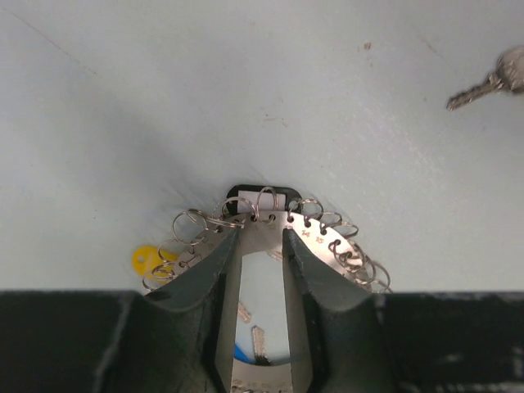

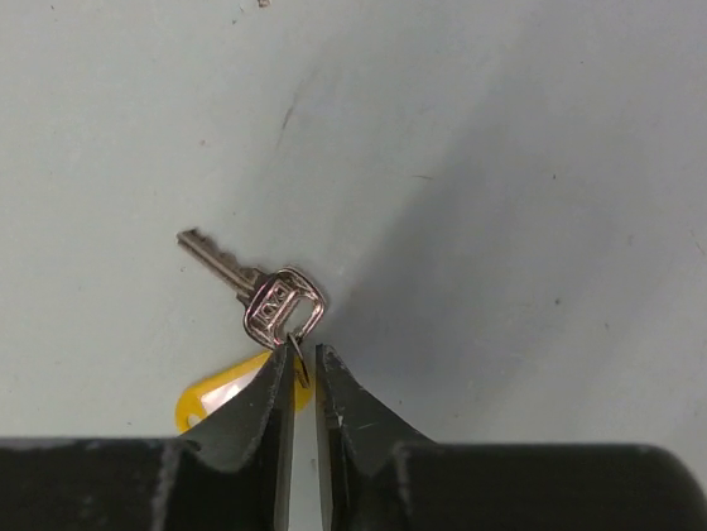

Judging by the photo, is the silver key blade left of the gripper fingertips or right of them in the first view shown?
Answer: right
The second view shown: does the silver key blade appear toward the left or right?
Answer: left
